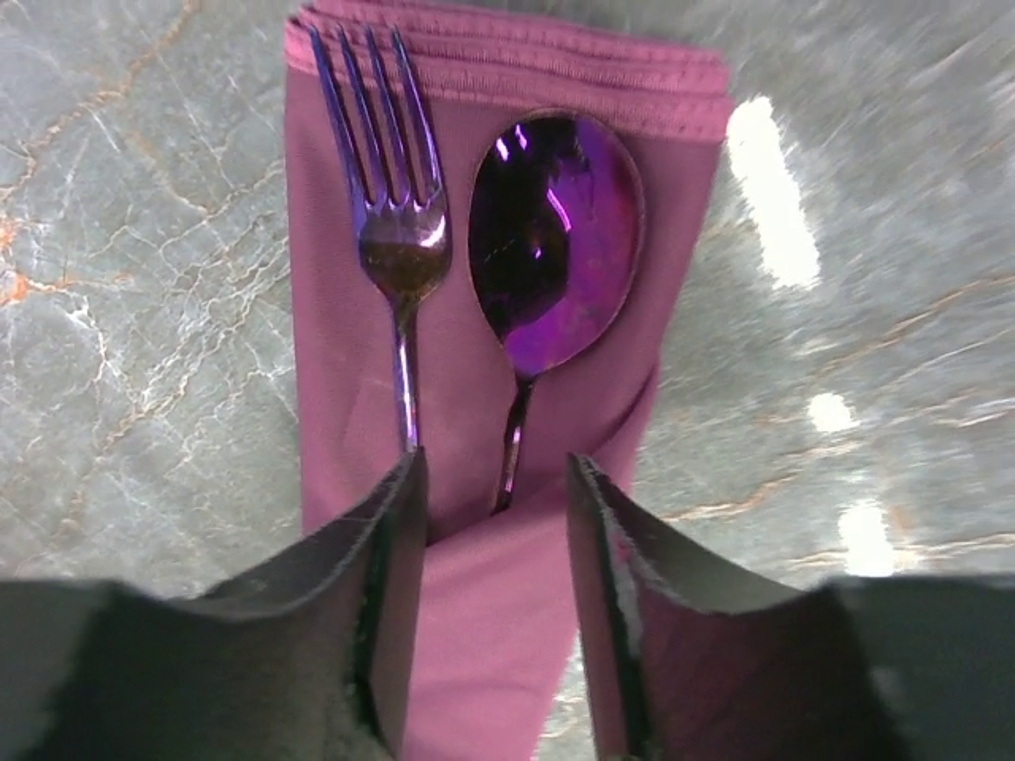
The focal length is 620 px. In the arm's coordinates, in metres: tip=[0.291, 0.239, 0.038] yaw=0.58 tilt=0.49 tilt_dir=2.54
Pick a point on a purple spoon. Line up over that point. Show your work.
Purple spoon: at (559, 205)
Going straight down, the gripper lands at: (508, 437)
Error right in the image ~ 0.013 m
Error up in the image ~ 0.061 m
Image right, in the arm's axes = (cos(yaw), sin(yaw)) = (cos(0.58), sin(0.58)) = (0.836, 0.548)
Image up, in the arm's axes = (-sin(yaw), cos(yaw)) = (-0.548, 0.836)
Move = error right * image right + error up * image up = 0.013 * (0.836, 0.548) + 0.061 * (-0.548, 0.836) = (-0.023, 0.058) m
New position = tip + move = (0.291, 0.239) + (-0.023, 0.058) = (0.268, 0.297) m
Distance to move = sqrt((-0.023)**2 + 0.058**2) = 0.062 m
Lined up before the move (within 0.02 m)? 0.062 >= 0.02, so no
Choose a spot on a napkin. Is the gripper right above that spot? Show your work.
Napkin: at (495, 630)
Going straight down, the gripper lands at: (508, 437)
Error right in the image ~ -0.004 m
Error up in the image ~ -0.069 m
Image right, in the arm's axes = (cos(yaw), sin(yaw)) = (cos(0.58), sin(0.58)) = (0.836, 0.548)
Image up, in the arm's axes = (-sin(yaw), cos(yaw)) = (-0.548, 0.836)
Move = error right * image right + error up * image up = -0.004 * (0.836, 0.548) + (-0.069) * (-0.548, 0.836) = (0.034, -0.060) m
New position = tip + move = (0.291, 0.239) + (0.034, -0.060) = (0.325, 0.179) m
Distance to move = sqrt(0.034**2 + (-0.060)**2) = 0.069 m
Lined up (within 0.02 m)? 0.069 >= 0.02, so no
